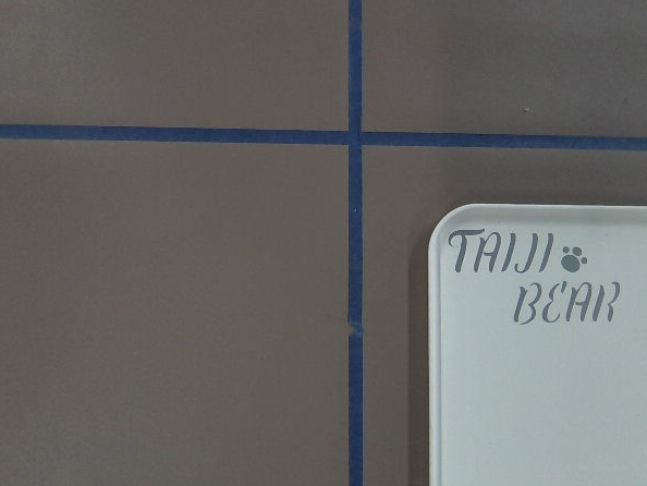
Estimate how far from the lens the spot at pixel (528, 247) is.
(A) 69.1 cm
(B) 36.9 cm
B
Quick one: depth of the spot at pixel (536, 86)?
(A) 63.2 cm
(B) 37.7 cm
B
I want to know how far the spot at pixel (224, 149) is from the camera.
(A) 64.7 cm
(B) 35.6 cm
B
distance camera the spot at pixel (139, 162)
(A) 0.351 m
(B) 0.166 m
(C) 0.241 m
A
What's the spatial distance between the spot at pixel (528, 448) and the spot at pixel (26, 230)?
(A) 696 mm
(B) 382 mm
B
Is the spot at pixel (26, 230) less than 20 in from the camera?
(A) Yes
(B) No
A
